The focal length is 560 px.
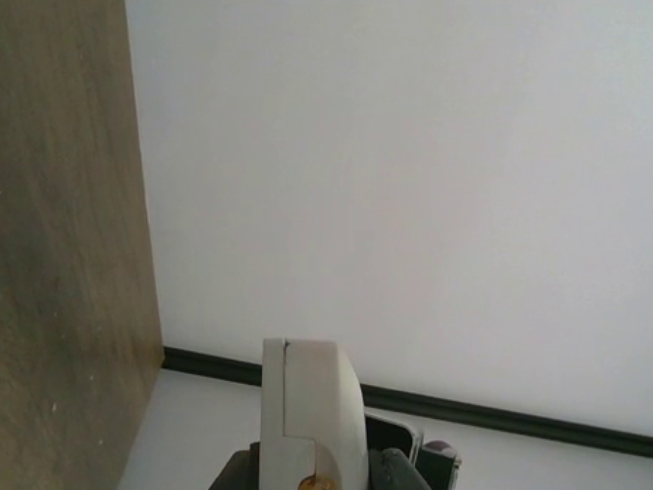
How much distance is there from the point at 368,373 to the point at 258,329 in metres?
0.208

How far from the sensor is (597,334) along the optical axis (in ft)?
2.688

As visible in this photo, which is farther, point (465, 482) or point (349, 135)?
point (465, 482)

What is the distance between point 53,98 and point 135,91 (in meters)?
0.218

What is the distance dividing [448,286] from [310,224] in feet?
0.708

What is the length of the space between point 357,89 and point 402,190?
0.140 meters

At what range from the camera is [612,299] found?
0.768 m

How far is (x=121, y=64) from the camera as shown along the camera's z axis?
0.527 metres

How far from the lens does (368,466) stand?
81 mm

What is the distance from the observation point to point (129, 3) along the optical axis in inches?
21.60

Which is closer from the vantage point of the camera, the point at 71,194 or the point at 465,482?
the point at 71,194

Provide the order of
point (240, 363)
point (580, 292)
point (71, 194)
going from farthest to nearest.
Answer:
point (240, 363) → point (580, 292) → point (71, 194)

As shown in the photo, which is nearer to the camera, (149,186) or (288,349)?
(288,349)

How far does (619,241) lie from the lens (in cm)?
69.6

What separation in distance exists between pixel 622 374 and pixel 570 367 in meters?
0.084

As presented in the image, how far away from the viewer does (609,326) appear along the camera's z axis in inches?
31.67

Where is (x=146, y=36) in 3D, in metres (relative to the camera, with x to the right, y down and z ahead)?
(-0.183, -0.211, 0.570)

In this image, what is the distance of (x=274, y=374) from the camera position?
0.273 feet

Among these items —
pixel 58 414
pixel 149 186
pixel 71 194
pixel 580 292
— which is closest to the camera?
pixel 71 194

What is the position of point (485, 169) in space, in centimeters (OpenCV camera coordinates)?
(18.1, -8.6, 64.3)

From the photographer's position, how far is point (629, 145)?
1.989ft

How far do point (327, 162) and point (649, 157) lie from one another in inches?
13.88

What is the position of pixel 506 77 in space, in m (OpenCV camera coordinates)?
(0.179, -0.167, 0.568)
